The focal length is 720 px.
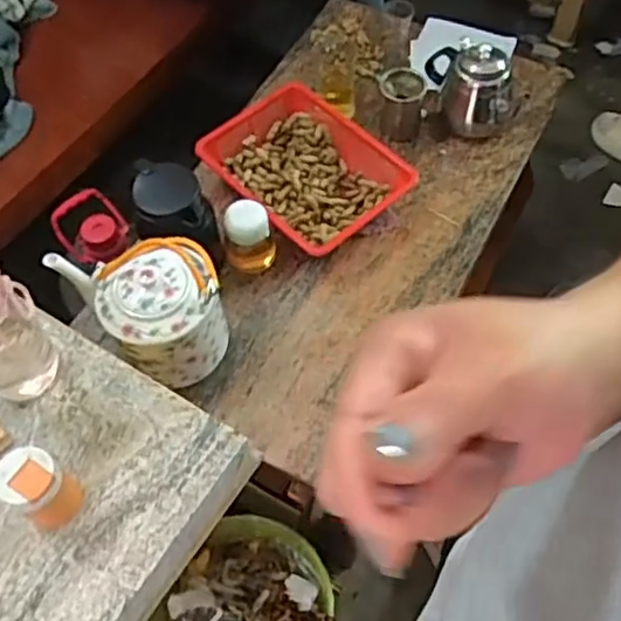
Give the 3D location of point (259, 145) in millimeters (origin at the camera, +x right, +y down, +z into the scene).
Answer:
(-86, -277, 1224)

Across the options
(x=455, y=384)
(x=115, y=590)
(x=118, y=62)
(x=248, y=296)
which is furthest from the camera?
(x=118, y=62)

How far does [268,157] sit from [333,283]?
0.866 ft

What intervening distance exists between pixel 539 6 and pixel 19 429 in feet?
6.32

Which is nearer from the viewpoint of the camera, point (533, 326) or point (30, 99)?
point (533, 326)

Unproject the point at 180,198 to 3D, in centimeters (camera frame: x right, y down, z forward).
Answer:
(-18.2, -15.7, 102.2)

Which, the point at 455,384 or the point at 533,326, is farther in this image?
the point at 533,326

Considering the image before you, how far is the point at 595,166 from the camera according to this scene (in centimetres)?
178.7

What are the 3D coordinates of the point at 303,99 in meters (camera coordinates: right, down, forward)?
(-0.012, -0.359, 1.242)

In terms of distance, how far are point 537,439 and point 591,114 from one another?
1.93 meters

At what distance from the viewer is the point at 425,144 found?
127.4 cm

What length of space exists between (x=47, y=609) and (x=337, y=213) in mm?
729

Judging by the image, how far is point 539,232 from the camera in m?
1.75

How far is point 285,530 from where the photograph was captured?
1137 millimetres

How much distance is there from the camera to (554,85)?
1.33 metres

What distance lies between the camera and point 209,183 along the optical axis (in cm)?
120.0

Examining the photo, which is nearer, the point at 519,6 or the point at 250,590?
the point at 250,590

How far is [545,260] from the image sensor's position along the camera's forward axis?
1727 mm

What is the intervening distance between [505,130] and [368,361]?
1.11 metres

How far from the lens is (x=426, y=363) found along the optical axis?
0.740 feet

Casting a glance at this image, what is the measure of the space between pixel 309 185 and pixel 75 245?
44.7 cm

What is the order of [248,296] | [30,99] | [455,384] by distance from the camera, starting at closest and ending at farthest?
[455,384] → [248,296] → [30,99]

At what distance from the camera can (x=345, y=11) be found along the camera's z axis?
143.9cm
